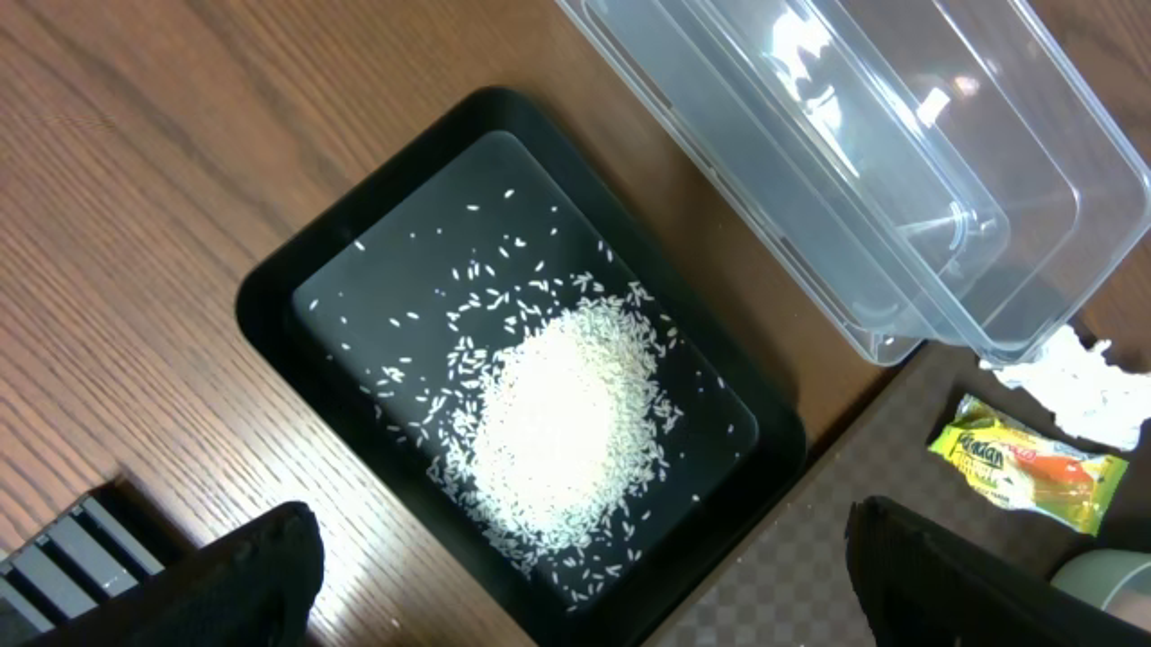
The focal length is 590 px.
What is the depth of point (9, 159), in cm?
30.4
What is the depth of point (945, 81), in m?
0.344
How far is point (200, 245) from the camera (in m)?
0.316
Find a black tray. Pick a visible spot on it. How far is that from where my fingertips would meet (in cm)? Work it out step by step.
Where the fingertips would meet: pixel (574, 531), depth ≈ 9.5 cm
Black tray: pixel (369, 263), depth ≈ 32.7 cm
Forward = object depth − fingertip depth = 32.7 − 9.5 = 23.2 cm
Right of the fingertips ≈ -11.7 cm
Down from the fingertips ≈ -6.8 cm
Straight-line distance = √(forward² + right² + down²) = √(23.2² + (-11.7)² + (-6.8)²) = 26.9 cm
